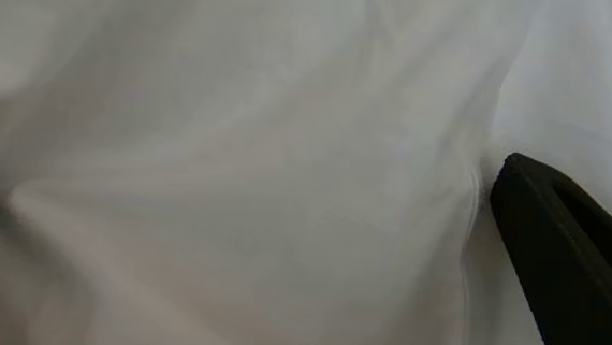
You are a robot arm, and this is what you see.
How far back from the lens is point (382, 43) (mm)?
That's 148 mm.
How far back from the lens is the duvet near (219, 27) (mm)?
That's 144 mm.
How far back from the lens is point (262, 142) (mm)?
That's 137 mm.
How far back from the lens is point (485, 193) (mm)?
That's 148 mm.
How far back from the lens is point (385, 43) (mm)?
That's 148 mm.
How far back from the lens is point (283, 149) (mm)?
That's 136 mm.
